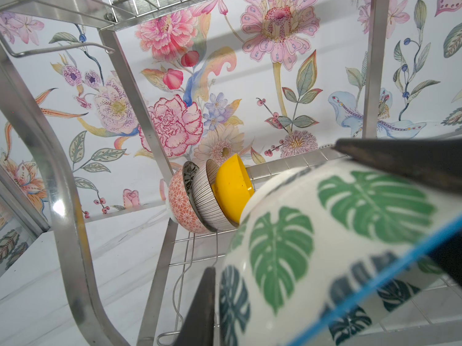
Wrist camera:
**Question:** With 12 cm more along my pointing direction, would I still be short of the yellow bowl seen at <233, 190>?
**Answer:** Yes.

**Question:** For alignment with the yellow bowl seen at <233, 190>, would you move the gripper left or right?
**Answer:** right

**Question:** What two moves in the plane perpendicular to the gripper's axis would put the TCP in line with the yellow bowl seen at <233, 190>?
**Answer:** 1.4 cm to the right / 7.1 cm down.

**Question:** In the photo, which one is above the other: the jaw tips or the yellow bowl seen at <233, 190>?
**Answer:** The yellow bowl seen at <233, 190>.

